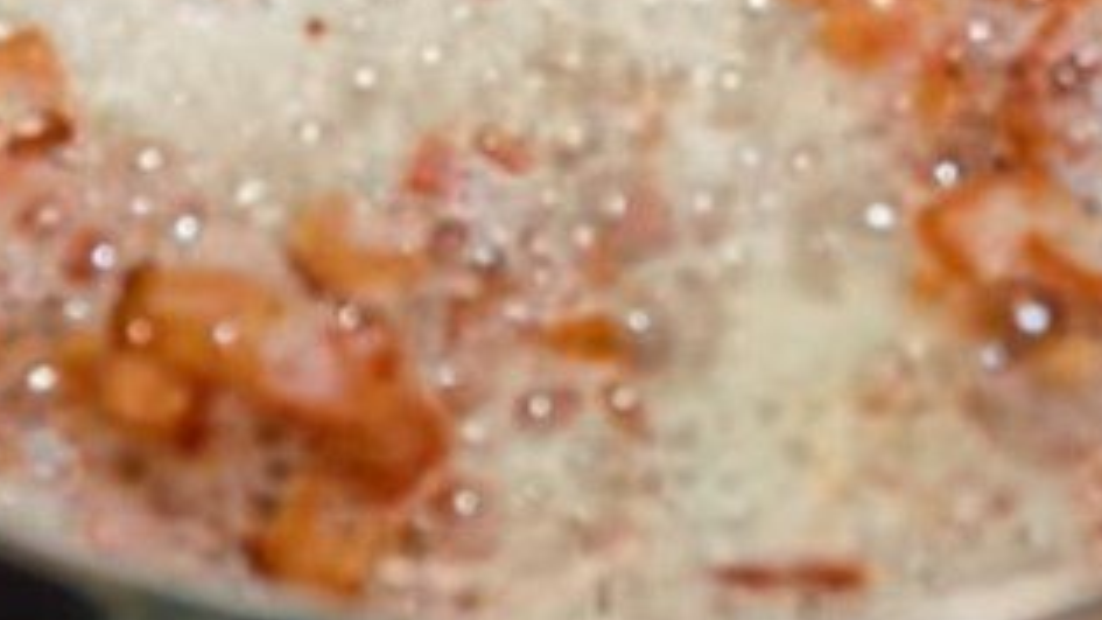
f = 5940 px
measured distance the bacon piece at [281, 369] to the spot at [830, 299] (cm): 4.3
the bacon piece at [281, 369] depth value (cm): 44.5
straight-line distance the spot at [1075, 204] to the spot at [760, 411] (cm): 3.0
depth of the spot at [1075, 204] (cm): 45.8
